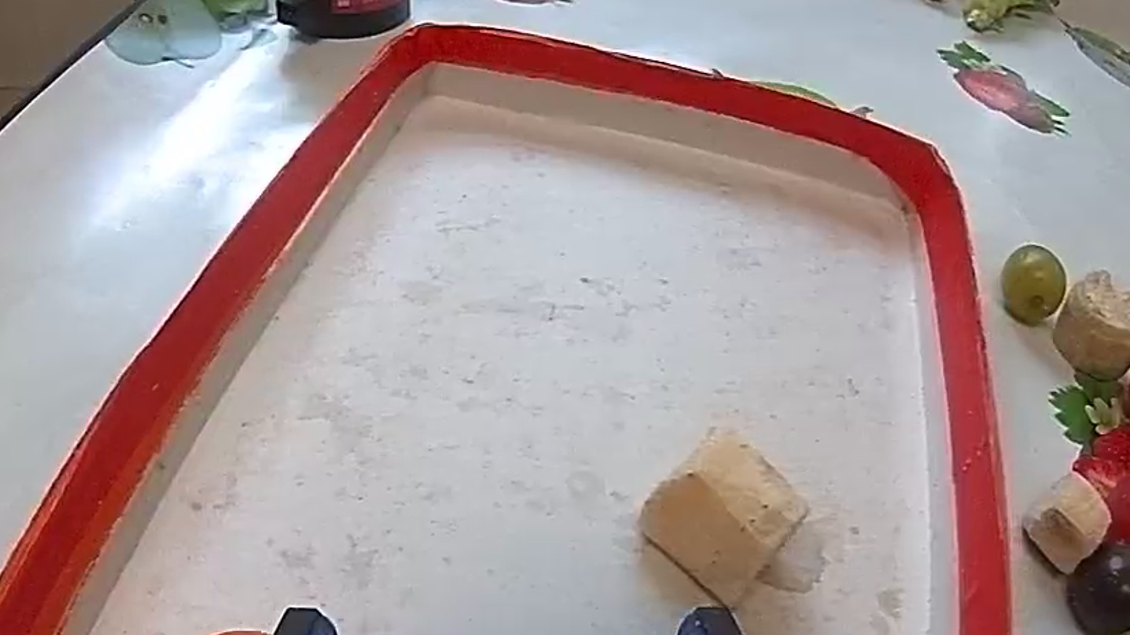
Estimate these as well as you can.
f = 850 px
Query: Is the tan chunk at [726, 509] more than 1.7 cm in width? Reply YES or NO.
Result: YES
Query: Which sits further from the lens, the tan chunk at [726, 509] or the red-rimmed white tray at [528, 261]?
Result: red-rimmed white tray
